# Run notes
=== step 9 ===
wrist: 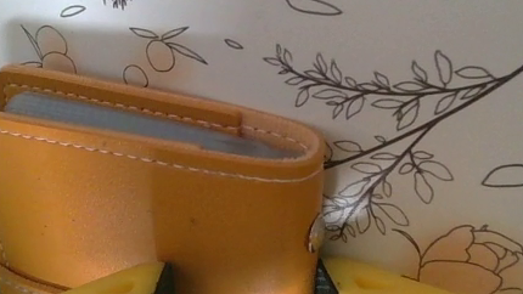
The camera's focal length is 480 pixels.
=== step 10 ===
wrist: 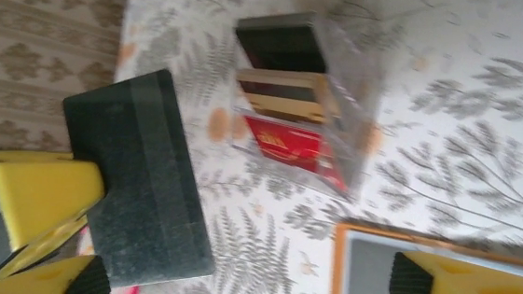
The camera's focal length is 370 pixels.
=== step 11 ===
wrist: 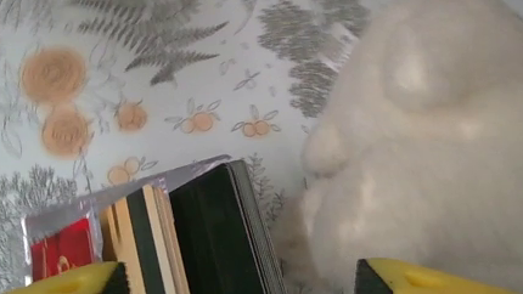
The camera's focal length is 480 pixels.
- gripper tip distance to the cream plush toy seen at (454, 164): 118 mm.
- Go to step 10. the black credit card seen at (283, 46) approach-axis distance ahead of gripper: 191 mm.
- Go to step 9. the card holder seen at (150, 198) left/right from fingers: 17 mm left.
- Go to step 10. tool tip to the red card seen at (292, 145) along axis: 178 mm.
